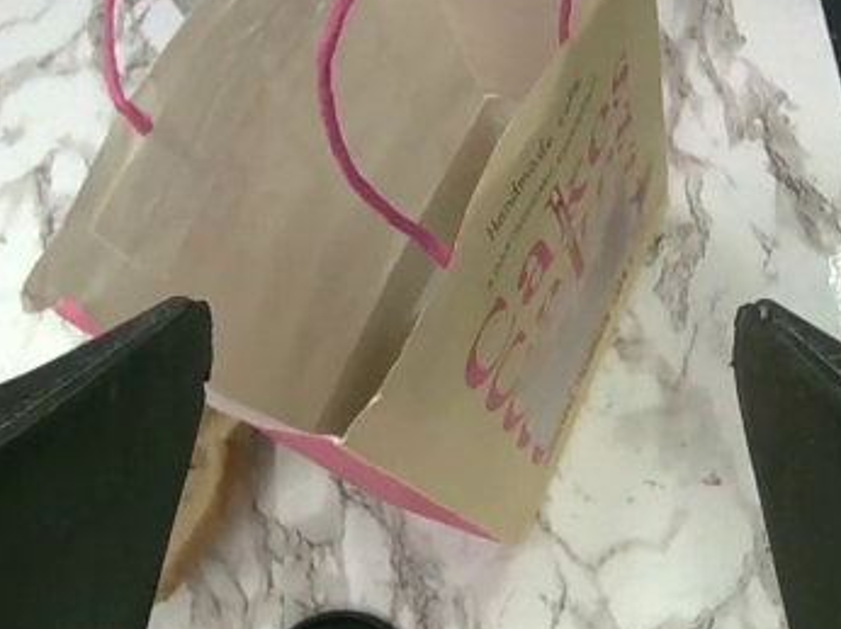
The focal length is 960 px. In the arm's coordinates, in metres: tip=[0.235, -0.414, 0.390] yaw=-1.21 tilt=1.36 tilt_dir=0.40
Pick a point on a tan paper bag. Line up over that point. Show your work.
Tan paper bag: pixel (375, 95)
Where the gripper would land: (640, 582)
Gap right in the picture: about -0.098 m
Gap up in the picture: about 0.196 m
Picture right, in the arm's axes = (cos(yaw), sin(yaw)) = (cos(-1.21), sin(-1.21)) = (0.353, -0.936)
Picture up, in the arm's axes = (-sin(yaw), cos(yaw)) = (0.936, 0.353)
Move = gap right * picture right + gap up * picture up = -0.098 * (0.353, -0.936) + 0.196 * (0.936, 0.353) = (0.149, 0.161) m
Target = tip + move = (0.235, -0.414) + (0.149, 0.161) = (0.384, -0.253) m
Distance to move = sqrt(0.149^2 + 0.161^2) = 0.219 m
Lined up before the move (within 0.02 m)? 0.219 >= 0.02, so no
